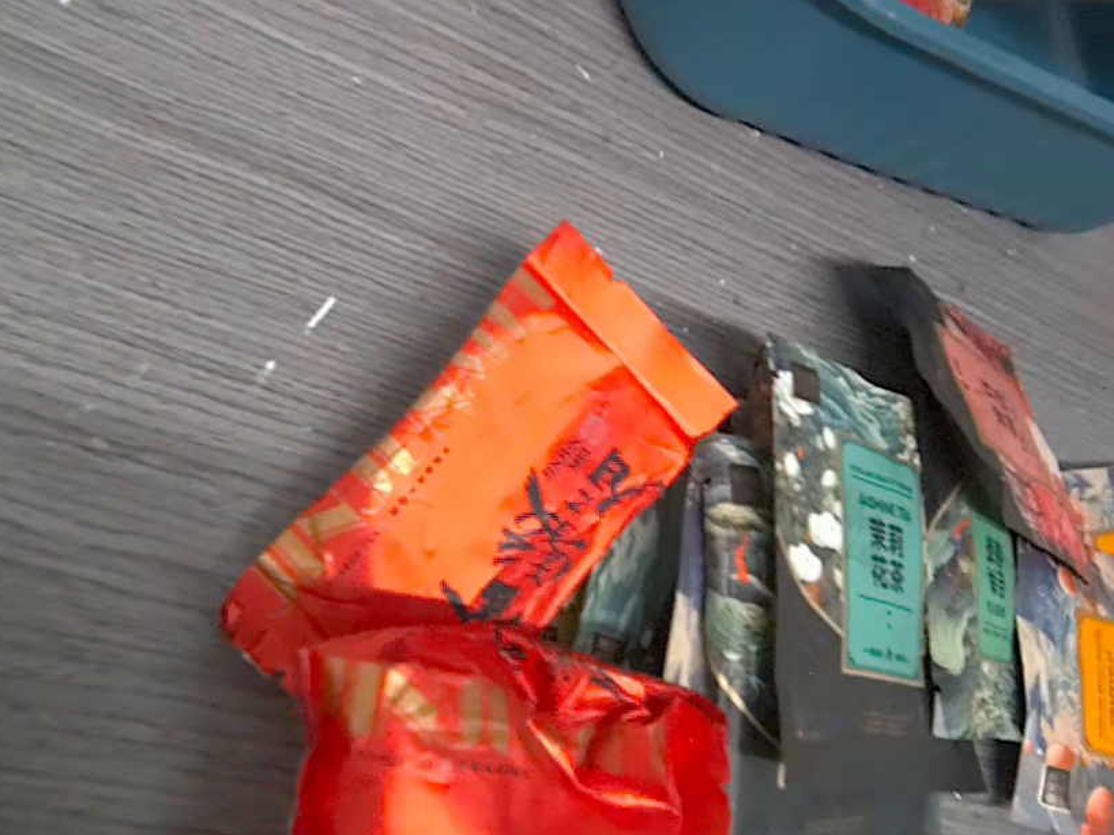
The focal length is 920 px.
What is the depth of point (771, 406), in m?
0.197
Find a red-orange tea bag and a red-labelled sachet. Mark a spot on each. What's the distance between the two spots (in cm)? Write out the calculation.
Red-orange tea bag: pixel (469, 522), depth ≈ 18.2 cm
Red-labelled sachet: pixel (504, 766), depth ≈ 15.6 cm
Offset in the image plane ≈ 3.6 cm
Depth offset = 18.2 - 15.6 = 2.6 cm
Distance = √(offset in the image plane² + depth offset²) = √(3.6² + 2.6²) = 4.4 cm
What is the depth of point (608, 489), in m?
0.189
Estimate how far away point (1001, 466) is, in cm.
23.8
